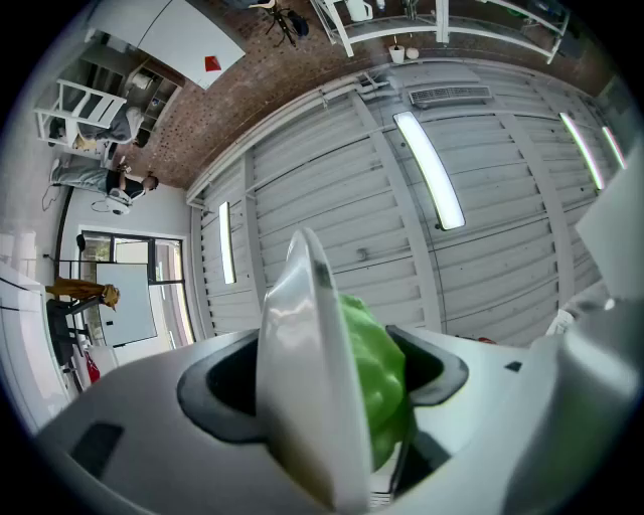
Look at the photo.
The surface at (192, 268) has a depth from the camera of 259.5cm.
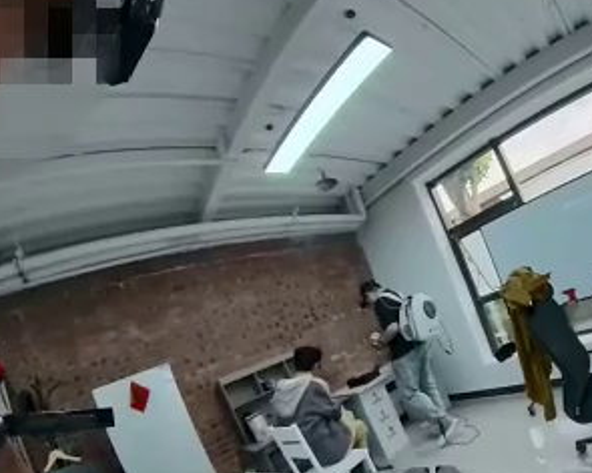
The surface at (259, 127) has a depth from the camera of 242.0cm.
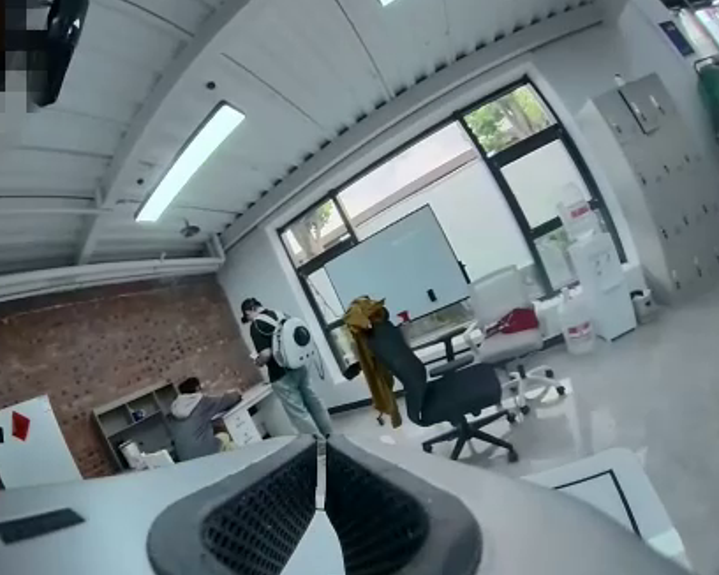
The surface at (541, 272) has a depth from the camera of 249.1cm.
